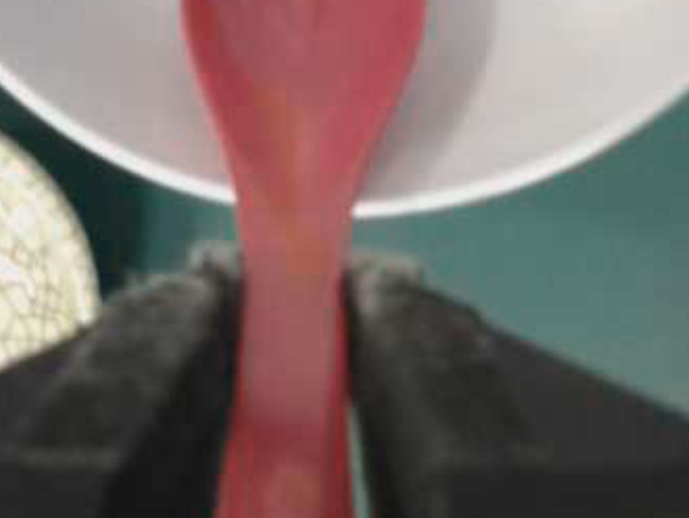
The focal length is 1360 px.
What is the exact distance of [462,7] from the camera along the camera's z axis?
224mm

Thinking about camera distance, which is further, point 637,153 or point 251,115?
point 637,153

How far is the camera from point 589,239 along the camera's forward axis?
264 mm

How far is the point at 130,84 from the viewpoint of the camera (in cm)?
20.9

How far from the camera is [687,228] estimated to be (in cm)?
25.9

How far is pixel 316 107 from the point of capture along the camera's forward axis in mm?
182

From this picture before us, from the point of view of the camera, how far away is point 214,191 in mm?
200

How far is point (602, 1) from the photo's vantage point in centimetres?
21.0

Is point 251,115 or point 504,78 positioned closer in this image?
point 251,115

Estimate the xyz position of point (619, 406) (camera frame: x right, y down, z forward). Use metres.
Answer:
(0.020, 0.011, 0.102)

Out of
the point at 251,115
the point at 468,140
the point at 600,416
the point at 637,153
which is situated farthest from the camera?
the point at 637,153

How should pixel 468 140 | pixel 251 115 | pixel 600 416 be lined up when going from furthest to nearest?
pixel 468 140 > pixel 251 115 > pixel 600 416

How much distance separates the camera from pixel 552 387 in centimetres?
10.7

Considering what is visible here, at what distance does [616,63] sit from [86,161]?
4.72 inches

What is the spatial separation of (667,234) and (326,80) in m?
0.10

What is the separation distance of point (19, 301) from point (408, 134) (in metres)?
0.10

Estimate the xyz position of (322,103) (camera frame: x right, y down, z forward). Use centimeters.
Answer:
(-0.3, -2.1, 18.3)

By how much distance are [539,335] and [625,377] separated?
1.9cm

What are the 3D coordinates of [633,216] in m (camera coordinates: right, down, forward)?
(0.055, -0.008, 0.260)

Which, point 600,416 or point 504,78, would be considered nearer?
point 600,416

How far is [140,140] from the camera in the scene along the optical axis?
203mm

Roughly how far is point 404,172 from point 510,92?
2.2 centimetres
